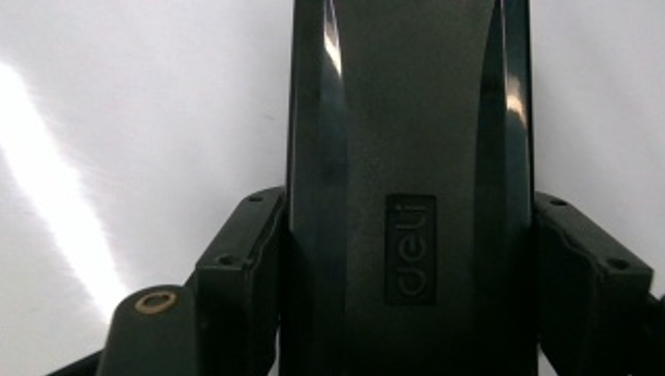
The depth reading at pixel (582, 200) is 12.5 cm.
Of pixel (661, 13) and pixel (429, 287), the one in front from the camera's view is pixel (429, 287).
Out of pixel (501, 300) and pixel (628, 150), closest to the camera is pixel (501, 300).
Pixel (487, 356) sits 7.1 cm from the camera.
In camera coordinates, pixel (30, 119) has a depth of 11.5 cm.
